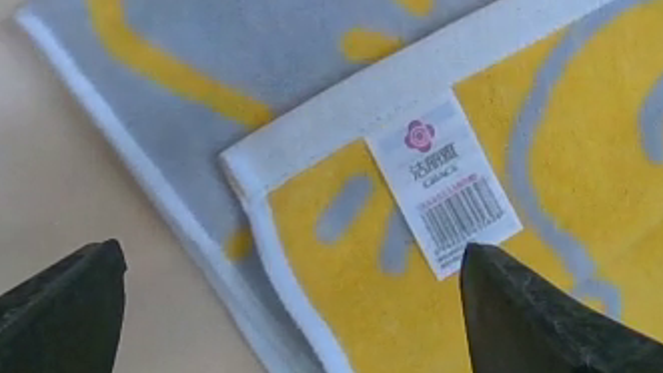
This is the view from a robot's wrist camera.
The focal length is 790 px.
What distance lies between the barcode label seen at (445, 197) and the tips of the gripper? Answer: Approximately 94 mm.
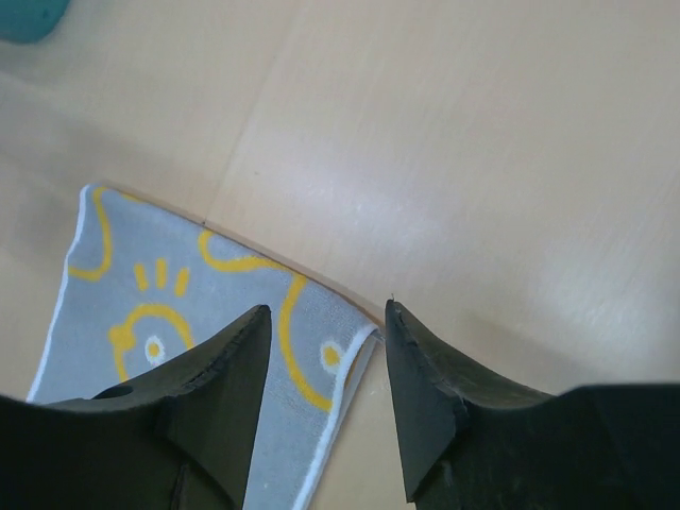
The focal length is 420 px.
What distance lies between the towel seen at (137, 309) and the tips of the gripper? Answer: Approximately 202 mm.
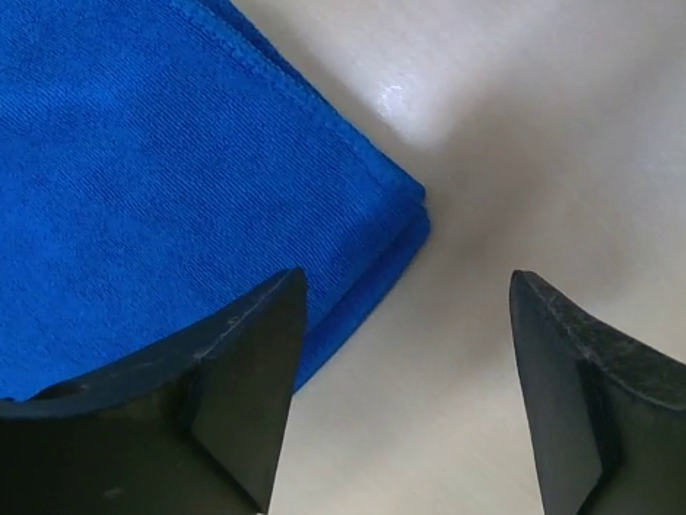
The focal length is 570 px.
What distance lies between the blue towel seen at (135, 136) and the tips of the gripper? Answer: Approximately 100 mm.
